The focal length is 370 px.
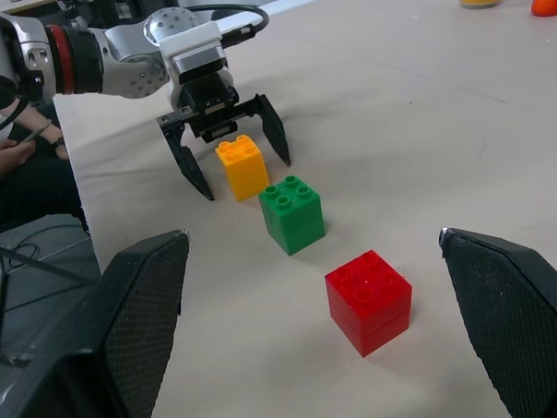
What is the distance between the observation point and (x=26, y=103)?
0.299 meters

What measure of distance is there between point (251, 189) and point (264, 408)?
0.544ft

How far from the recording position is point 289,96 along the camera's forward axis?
427mm

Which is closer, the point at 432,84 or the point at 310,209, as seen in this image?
the point at 310,209

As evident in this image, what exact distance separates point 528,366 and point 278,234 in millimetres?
183

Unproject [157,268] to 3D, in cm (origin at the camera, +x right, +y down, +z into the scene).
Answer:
(-2.5, 1.3, 7.7)

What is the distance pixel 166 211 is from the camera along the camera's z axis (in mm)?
307

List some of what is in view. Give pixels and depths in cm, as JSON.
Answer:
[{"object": "red cube", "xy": [369, 301], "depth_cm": 16.3}]

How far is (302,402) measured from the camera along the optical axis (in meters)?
0.170

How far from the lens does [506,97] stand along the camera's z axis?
0.336 metres

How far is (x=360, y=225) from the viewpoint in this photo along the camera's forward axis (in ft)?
0.819

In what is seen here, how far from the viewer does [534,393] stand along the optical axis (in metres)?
0.065

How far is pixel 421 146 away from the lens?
30.3 cm

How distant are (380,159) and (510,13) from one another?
389 mm

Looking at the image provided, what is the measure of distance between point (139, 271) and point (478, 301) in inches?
2.86

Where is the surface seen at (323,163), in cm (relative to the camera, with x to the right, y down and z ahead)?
(3.8, -3.9, 31.3)

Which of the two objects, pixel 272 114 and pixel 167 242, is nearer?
pixel 167 242

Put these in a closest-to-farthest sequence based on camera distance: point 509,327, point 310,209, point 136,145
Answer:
point 509,327 → point 310,209 → point 136,145
